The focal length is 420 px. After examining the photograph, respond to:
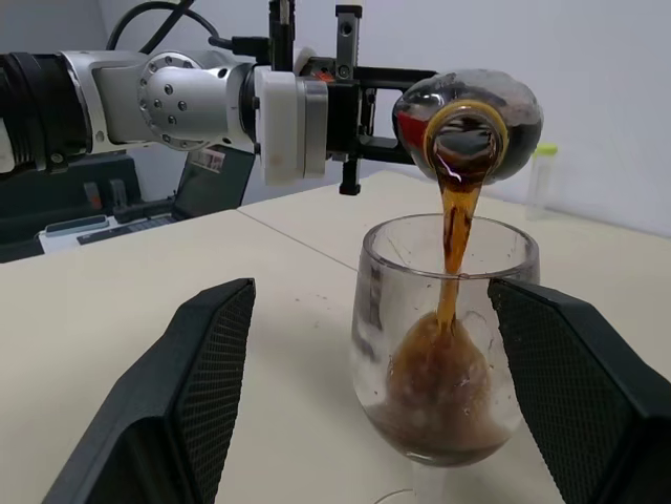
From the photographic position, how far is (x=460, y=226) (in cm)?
14.3

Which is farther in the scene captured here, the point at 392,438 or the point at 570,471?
the point at 392,438

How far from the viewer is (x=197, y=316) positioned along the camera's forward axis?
0.075 metres

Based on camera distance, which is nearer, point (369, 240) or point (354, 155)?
point (369, 240)

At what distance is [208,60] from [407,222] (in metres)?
0.162

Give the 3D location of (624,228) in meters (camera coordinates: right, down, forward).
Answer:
(0.437, -0.035, 0.610)

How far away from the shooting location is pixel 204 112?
236 millimetres

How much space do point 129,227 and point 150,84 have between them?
0.776 meters

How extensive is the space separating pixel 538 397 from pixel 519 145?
0.085 meters

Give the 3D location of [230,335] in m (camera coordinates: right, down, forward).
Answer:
(-0.020, 0.017, 0.083)

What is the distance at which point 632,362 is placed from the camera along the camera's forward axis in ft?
0.209

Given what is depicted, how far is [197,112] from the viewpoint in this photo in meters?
0.237

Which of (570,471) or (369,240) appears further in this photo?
(369,240)

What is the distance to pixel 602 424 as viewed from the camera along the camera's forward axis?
0.206ft

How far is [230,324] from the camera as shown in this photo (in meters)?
0.083

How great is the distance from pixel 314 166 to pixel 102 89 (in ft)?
0.488

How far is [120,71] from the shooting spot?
24.1 cm

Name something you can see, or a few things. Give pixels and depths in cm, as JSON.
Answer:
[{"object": "drink", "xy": [453, 247], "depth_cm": 14.9}]
